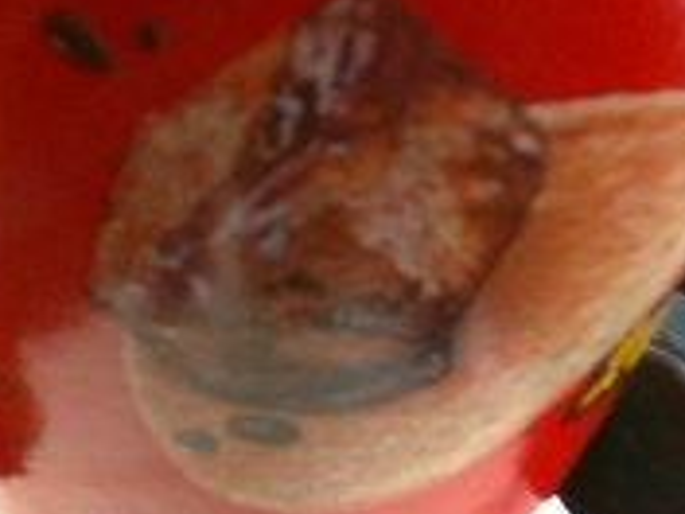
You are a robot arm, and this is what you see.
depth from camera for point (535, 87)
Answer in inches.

It's roughly 1.8 inches from the lens.

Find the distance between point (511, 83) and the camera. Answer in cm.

Somewhere near 4.5 centimetres.

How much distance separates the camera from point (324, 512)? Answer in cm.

It's about 6.5 centimetres away.

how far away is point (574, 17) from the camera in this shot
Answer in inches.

The depth is 1.7 inches.

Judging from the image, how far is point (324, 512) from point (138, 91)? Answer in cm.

I get 3.7 centimetres.

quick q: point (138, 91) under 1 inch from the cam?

no

